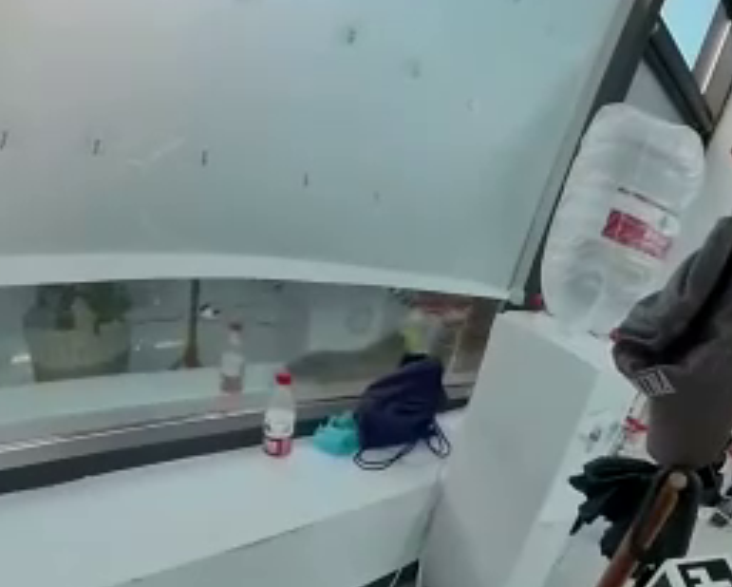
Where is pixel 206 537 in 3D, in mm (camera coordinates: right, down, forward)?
(-325, 421, 750)

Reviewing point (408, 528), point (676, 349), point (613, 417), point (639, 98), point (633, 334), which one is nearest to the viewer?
point (676, 349)

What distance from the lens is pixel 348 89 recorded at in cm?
98.1

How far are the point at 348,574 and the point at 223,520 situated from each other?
0.360m

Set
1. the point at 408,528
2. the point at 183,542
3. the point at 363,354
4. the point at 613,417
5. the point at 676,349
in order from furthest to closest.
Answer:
the point at 363,354
the point at 408,528
the point at 613,417
the point at 183,542
the point at 676,349

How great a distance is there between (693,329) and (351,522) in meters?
0.826

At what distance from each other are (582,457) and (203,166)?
974mm

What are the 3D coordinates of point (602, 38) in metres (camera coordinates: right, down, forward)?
(0.700, -0.919, 1.286)

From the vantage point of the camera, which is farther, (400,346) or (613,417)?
(400,346)

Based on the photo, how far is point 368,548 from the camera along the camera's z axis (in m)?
0.952

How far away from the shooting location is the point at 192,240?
3.035 ft

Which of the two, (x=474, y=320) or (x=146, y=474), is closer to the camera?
(x=146, y=474)

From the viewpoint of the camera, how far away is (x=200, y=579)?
0.710m

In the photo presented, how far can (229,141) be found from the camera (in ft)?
2.948

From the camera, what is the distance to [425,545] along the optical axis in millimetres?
1062

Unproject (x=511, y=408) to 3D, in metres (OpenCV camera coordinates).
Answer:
(0.302, 0.242, 0.865)

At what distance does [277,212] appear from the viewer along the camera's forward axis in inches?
39.29

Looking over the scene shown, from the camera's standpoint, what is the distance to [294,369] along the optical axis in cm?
126.8

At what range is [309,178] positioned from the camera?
1010mm

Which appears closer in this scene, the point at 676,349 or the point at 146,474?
the point at 676,349

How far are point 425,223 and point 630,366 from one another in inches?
35.43

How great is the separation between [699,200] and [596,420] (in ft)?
5.899

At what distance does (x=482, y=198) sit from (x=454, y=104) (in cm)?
29.0
